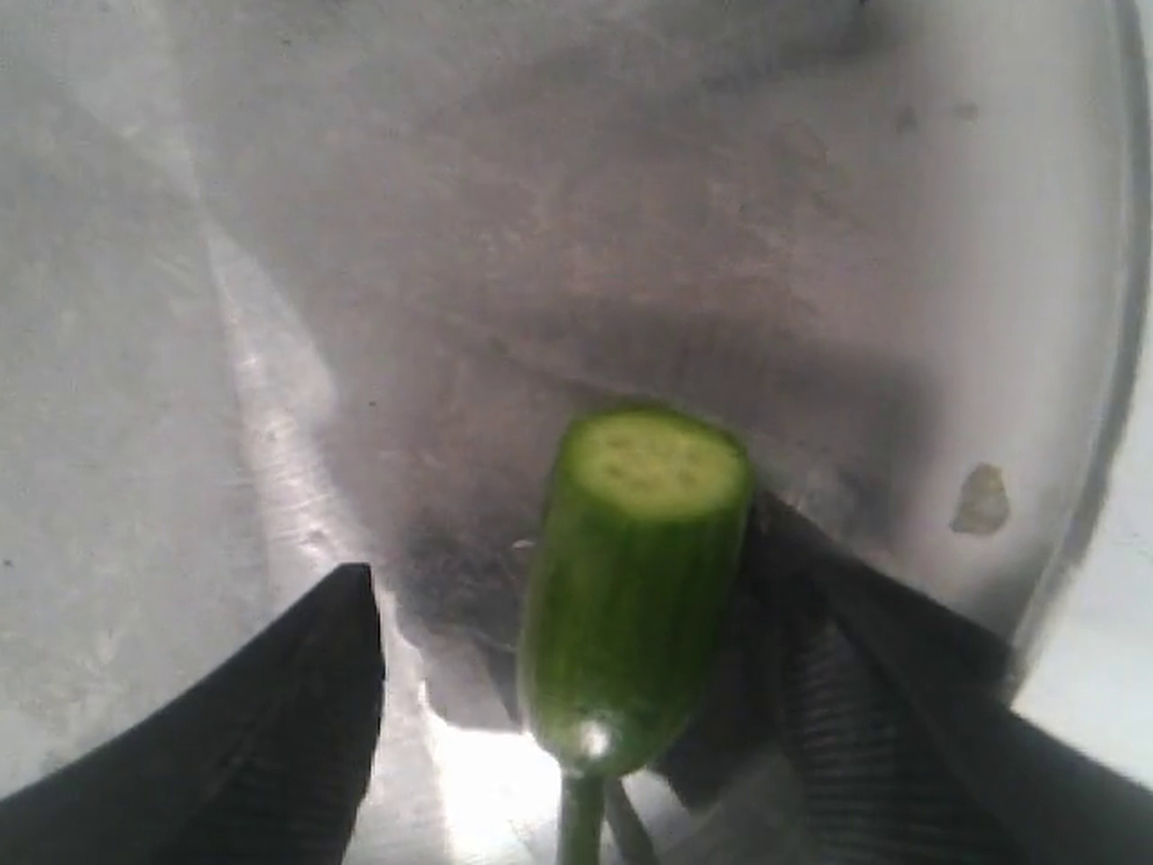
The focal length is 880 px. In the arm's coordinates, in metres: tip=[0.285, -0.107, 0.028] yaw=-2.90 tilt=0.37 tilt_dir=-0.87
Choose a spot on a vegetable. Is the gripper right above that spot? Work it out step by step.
Vegetable: pixel (635, 575)
Where the gripper would land: (586, 628)
Gap right in the picture ~ 0.008 m
Gap up in the picture ~ 0.012 m
Picture right, in the arm's axes = (cos(yaw), sin(yaw)) = (cos(-2.90), sin(-2.90)) = (-0.971, -0.239)
Picture up, in the arm's axes = (-sin(yaw), cos(yaw)) = (0.239, -0.971)
Move = gap right * picture right + gap up * picture up = 0.008 * (-0.971, -0.239) + 0.012 * (0.239, -0.971) = (-0.005, -0.014) m
New position = tip + move = (0.285, -0.107) + (-0.005, -0.014) = (0.280, -0.121) m
Distance to move = sqrt((-0.005)**2 + (-0.014)**2) = 0.015 m
Lined up (within 0.02 m)? 0.015 < 0.02, so yes
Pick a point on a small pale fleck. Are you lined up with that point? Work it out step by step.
Small pale fleck: pixel (982, 500)
Where the gripper would land: (586, 628)
Gap right in the picture ~ 0.051 m
Gap up in the picture ~ 0.019 m
Picture right, in the arm's axes = (cos(yaw), sin(yaw)) = (cos(-2.90), sin(-2.90)) = (-0.971, -0.239)
Picture up, in the arm's axes = (-sin(yaw), cos(yaw)) = (0.239, -0.971)
Move = gap right * picture right + gap up * picture up = 0.051 * (-0.971, -0.239) + 0.019 * (0.239, -0.971) = (-0.045, -0.031) m
New position = tip + move = (0.285, -0.107) + (-0.045, -0.031) = (0.240, -0.138) m
Distance to move = sqrt((-0.045)**2 + (-0.031)**2) = 0.055 m
Lined up (within 0.02 m)? 0.055 >= 0.02, so no
